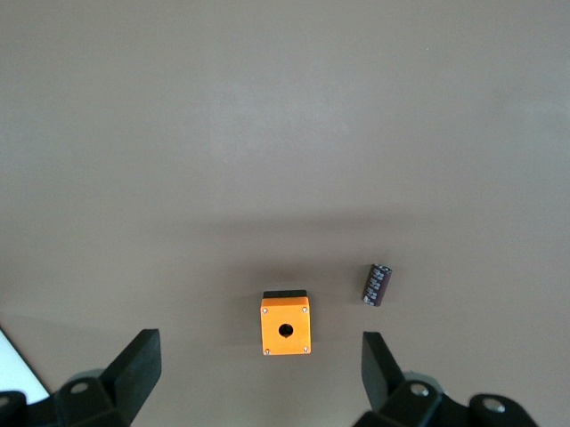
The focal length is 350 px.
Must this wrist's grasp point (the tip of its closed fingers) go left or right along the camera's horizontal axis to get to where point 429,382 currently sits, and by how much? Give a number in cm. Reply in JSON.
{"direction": "right", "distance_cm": 5.6}

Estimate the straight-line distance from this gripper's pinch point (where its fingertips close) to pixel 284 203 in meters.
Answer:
0.386

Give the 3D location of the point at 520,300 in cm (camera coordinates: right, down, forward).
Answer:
(38.8, 14.2, 56.7)

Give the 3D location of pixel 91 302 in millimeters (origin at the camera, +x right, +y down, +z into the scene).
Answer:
(-325, 146, 567)

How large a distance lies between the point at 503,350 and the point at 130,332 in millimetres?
633

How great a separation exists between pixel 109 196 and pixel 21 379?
1.163ft

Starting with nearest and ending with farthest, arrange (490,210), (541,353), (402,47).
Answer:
(402,47) → (490,210) → (541,353)

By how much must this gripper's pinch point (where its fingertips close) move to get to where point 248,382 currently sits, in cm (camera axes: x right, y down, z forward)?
(-5.5, 23.0, 42.6)

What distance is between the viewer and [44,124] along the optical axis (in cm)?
52.3

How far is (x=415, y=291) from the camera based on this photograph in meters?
0.565

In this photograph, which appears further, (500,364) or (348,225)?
(500,364)

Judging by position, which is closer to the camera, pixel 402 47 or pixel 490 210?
pixel 402 47

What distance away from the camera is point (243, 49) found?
0.507 m

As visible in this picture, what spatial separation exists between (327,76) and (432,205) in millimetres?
258

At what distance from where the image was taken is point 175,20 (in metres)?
0.500

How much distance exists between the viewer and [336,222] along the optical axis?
547 mm

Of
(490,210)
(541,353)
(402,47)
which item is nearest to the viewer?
(402,47)

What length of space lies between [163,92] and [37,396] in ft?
1.818

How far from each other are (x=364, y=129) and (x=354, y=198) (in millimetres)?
107

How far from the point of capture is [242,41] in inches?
19.89

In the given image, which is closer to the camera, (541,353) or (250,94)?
(250,94)

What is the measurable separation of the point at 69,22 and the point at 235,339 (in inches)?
21.65

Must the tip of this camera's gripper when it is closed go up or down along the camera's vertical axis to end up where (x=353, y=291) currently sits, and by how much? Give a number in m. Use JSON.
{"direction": "down", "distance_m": 0.066}

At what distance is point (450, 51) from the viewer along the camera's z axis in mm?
507

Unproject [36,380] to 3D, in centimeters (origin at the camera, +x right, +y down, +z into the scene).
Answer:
(-42.9, 28.3, 58.3)

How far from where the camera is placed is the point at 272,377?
0.589 metres

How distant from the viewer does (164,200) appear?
1.777 ft
